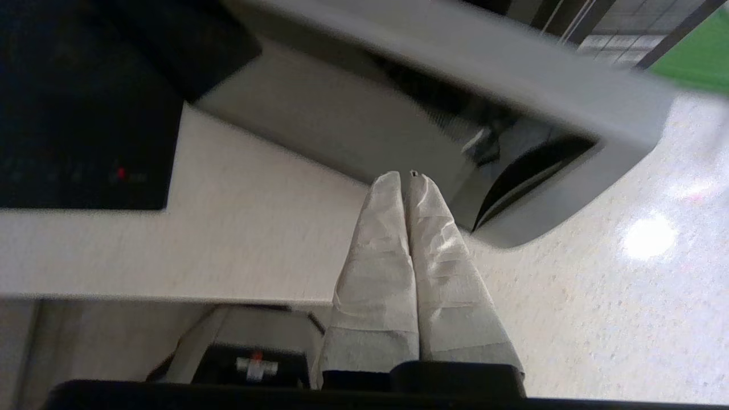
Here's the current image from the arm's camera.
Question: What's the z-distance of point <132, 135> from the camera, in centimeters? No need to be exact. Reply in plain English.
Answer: Point <132, 135> lies at roughly 47 cm from the camera.

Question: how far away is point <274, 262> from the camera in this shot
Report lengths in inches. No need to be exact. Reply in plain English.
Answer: Looking through the camera, point <274, 262> is about 17 in away.

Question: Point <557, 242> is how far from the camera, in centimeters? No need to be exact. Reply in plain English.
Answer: Point <557, 242> is at a depth of 42 cm.

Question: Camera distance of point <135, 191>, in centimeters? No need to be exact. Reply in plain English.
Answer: Seen from the camera, point <135, 191> lies at a depth of 45 cm.

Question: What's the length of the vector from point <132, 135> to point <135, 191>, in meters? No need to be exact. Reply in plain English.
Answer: The vector from point <132, 135> to point <135, 191> has a length of 0.08 m.

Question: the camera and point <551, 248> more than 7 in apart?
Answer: yes

